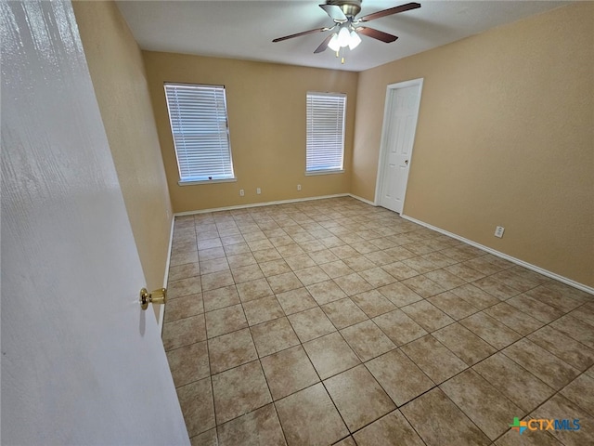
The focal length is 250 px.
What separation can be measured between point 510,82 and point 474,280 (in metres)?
2.04

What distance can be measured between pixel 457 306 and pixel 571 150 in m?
1.73

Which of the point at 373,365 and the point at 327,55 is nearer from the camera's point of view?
the point at 373,365

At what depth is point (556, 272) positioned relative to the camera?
244 cm

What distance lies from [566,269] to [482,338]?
4.72ft

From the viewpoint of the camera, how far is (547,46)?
7.31 ft

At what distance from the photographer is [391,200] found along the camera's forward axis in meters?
4.37

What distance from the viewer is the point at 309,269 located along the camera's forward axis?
2.61 m

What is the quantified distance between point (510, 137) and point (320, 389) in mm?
3034

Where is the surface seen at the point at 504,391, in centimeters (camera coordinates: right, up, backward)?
(119, -97, -142)

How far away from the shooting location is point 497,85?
8.57 ft

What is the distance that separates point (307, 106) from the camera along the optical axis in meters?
4.41

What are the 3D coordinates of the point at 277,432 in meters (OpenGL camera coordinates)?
(-0.09, -1.04, -1.23)

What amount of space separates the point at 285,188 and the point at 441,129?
2.64 metres

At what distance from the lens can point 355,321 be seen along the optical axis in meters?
1.92

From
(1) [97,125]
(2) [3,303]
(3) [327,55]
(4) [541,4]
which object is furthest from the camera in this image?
(3) [327,55]

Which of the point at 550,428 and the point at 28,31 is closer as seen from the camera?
the point at 28,31

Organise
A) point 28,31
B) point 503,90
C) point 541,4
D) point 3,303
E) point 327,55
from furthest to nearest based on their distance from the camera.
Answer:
point 327,55 > point 503,90 > point 541,4 > point 28,31 > point 3,303

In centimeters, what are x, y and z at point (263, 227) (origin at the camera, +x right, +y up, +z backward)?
(-51, -6, -372)

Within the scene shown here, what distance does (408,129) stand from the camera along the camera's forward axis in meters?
3.79

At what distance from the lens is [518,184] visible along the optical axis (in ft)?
8.48

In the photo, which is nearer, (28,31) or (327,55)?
(28,31)

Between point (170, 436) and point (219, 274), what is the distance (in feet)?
5.87
